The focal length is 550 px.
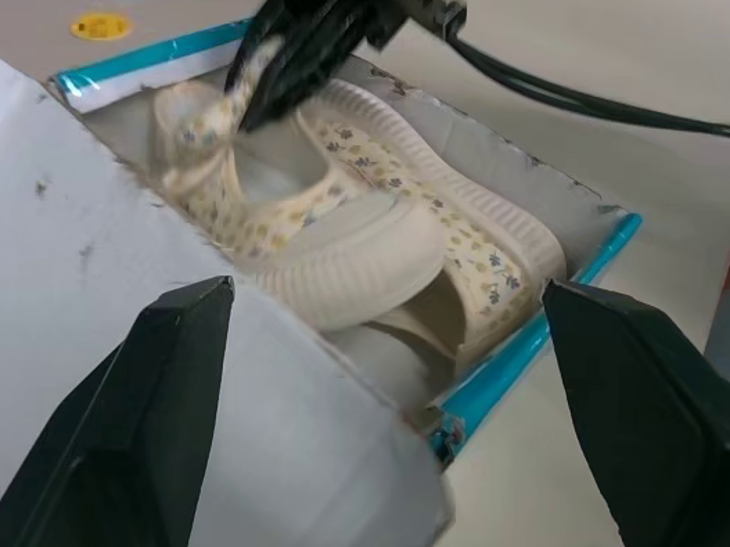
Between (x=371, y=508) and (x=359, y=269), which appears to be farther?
(x=359, y=269)

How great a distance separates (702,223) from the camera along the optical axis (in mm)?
360

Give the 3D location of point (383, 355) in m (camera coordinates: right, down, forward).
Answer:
(0.008, 0.039, 0.259)

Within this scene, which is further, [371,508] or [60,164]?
[60,164]

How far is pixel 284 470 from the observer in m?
0.15

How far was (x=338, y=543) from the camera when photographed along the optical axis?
0.14m

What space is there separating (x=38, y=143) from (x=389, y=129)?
0.15 m

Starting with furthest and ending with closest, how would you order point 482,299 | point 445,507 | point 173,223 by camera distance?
1. point 482,299
2. point 173,223
3. point 445,507

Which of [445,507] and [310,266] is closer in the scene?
[445,507]

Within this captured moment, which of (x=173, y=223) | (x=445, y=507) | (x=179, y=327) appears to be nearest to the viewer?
(x=179, y=327)

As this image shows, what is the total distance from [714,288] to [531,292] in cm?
16.1

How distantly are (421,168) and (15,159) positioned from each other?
16.9 centimetres

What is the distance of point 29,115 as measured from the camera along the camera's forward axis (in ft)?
0.69

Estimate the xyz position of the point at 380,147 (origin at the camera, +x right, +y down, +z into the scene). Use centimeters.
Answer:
(0.7, -5.8, 25.1)

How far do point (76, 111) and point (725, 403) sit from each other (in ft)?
0.81

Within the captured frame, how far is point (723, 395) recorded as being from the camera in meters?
0.07

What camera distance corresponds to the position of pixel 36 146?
20.6 centimetres

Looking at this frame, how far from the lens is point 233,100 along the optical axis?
0.24 metres

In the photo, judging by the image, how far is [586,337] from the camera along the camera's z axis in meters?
0.09

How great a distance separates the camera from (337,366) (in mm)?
147

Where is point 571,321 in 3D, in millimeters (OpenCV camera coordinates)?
(35, 8, 94)

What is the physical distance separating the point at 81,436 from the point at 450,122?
0.23 metres

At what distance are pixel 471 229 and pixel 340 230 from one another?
6.5 centimetres
